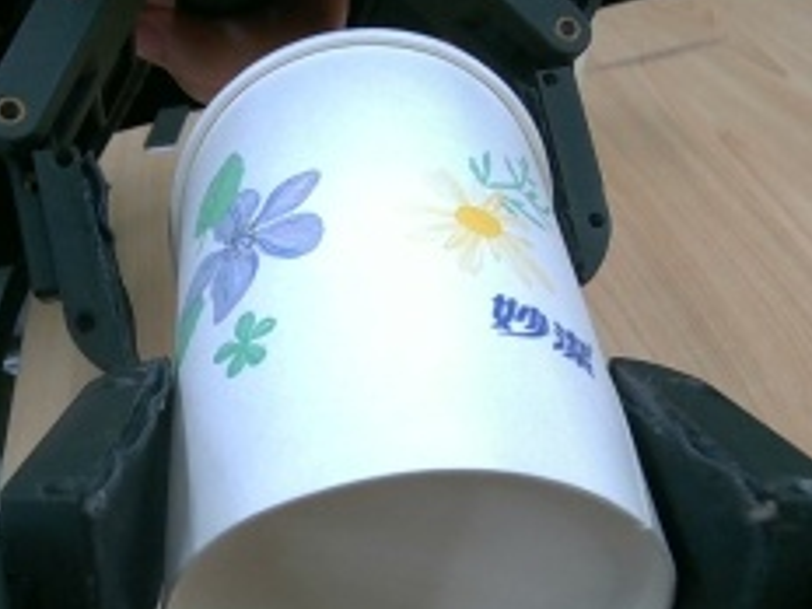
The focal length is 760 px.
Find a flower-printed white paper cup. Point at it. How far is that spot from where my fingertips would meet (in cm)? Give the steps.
Where the fingertips would meet: pixel (387, 418), depth ≈ 11.2 cm
Flower-printed white paper cup: pixel (418, 586), depth ≈ 7.9 cm
Ahead = object depth - fingertip depth = 7.9 - 11.2 = -3.3 cm
Right of the fingertips ≈ 0.1 cm
Down from the fingertips ≈ 1.5 cm
Straight-line distance = √(ahead² + right² + down²) = √((-3.3)² + 0.1² + 1.5²) = 3.6 cm
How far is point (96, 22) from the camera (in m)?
0.13
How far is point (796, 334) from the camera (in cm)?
27.7
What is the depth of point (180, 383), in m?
0.09
